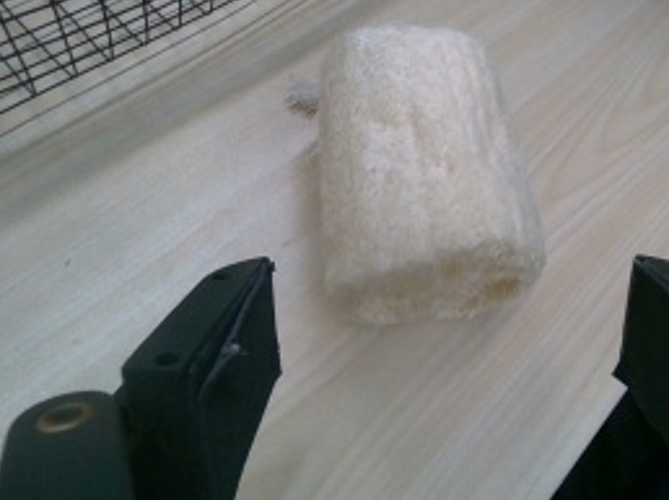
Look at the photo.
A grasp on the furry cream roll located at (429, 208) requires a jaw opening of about 6 cm.
